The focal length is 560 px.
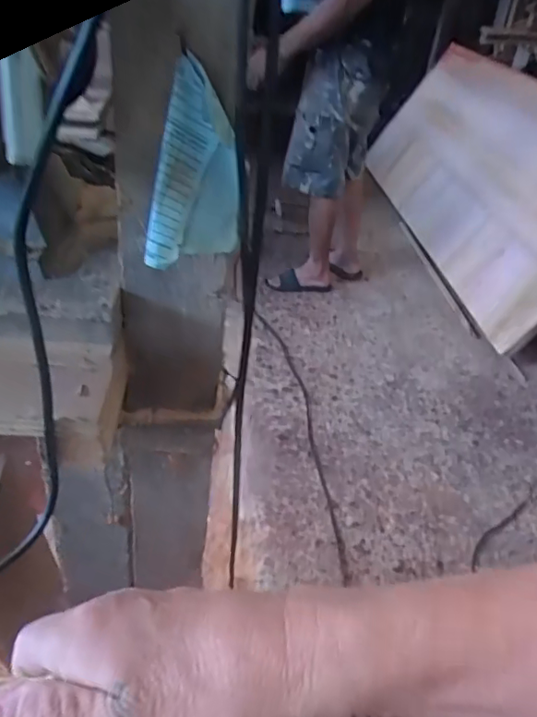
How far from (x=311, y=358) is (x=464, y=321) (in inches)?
26.13

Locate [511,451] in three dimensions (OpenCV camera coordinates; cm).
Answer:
(69.3, 26.4, 159.3)

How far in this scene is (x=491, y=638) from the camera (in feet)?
0.752

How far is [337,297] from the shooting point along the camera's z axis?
2119mm

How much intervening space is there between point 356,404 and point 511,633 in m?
1.455

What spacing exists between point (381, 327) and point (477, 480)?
69.7 centimetres

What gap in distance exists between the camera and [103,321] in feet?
1.450

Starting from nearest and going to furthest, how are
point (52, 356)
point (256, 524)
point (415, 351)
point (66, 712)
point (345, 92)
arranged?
point (66, 712), point (52, 356), point (256, 524), point (345, 92), point (415, 351)

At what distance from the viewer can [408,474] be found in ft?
4.883

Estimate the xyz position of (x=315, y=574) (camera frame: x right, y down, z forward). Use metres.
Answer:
(0.101, 0.469, 1.218)

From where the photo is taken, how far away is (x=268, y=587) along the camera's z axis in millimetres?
1182

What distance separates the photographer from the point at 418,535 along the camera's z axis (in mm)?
1346

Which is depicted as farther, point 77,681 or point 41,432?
point 41,432

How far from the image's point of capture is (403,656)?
0.224 meters

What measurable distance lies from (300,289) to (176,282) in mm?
1707

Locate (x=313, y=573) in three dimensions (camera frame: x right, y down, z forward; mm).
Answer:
(97, 467, 1217)

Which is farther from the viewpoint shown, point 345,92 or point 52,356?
point 345,92

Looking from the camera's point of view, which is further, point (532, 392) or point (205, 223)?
point (532, 392)

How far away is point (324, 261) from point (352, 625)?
6.465 ft

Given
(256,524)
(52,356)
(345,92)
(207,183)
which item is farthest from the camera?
(345,92)

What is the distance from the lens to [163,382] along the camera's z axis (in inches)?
21.08

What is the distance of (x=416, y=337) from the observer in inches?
78.77

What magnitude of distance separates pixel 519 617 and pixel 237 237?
1.043 feet
